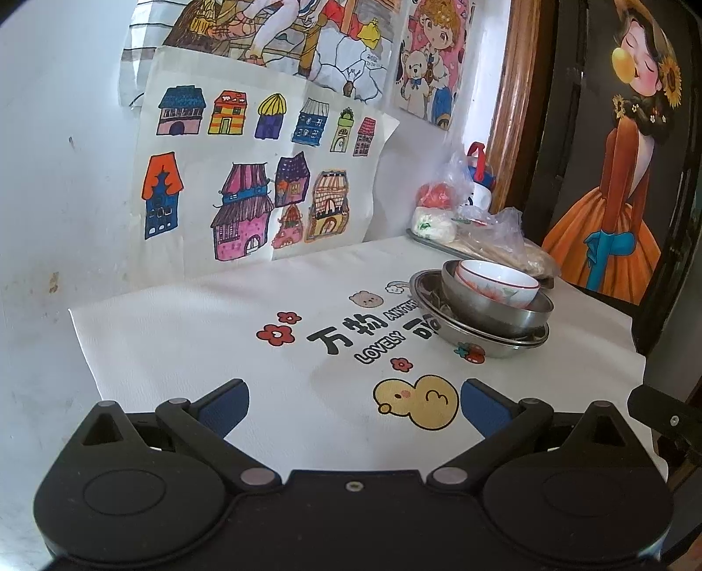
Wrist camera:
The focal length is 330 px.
[request] Tell me the distance from the viewpoint to the point at (302, 384). (Unit: millimetres)
[reply] 232
[request] Kindly provide the distance between the point at (380, 403) and the point at (195, 142). (Unit: millimetres)
[reply] 293
[request] So how far away from us is the point at (380, 403) in this picture? (Unit: millimetres)
[reply] 231
[request] Guess how far the point at (386, 392) is from the lens. (Unit: millimetres)
[reply] 242
[request] As seen in the photo, which lies farther from the camera: the point at (514, 316) or the point at (417, 76)?
[reply] point at (417, 76)
[request] Does the point at (330, 391) appear deeper in the image than the point at (195, 142)? Answer yes or no.
[reply] no
[request] I need the actual distance from the point at (514, 316) to the point at (302, 384), not the on-screen one. (Unit: millimetres)
[reply] 208
